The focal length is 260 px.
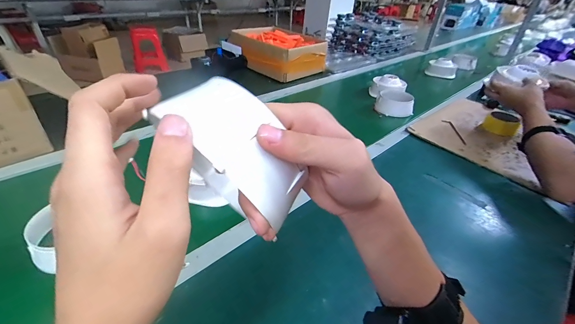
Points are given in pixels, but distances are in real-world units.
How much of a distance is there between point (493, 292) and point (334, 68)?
1013mm

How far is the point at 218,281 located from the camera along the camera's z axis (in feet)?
1.163

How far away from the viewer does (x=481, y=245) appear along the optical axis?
473 millimetres

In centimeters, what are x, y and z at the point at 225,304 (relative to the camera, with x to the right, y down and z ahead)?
(-8.1, 18.5, 34.5)

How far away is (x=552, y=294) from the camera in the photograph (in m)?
0.397

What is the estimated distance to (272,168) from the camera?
0.165m

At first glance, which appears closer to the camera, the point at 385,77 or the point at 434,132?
the point at 434,132

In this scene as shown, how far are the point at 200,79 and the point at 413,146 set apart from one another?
87.0 cm

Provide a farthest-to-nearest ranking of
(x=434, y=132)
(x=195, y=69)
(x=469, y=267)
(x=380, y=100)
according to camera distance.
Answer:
(x=195, y=69)
(x=380, y=100)
(x=434, y=132)
(x=469, y=267)

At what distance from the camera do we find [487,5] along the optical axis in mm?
2141

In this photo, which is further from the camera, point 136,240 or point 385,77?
point 385,77

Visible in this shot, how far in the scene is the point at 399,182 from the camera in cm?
58.9

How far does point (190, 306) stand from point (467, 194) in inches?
22.61

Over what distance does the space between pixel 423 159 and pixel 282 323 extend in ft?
1.684

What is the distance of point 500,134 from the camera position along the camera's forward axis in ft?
2.616

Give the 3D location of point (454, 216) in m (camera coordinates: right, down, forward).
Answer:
(0.334, 0.109, 0.530)

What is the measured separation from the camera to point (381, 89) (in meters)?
0.958

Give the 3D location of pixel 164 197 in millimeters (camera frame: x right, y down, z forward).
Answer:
(-58, 17, 125)

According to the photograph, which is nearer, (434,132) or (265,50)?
(434,132)

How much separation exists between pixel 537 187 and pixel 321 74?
825 mm

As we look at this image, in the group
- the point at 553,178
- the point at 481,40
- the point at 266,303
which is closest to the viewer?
the point at 266,303

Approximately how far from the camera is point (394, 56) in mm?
1606

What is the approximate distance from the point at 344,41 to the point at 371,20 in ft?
0.639
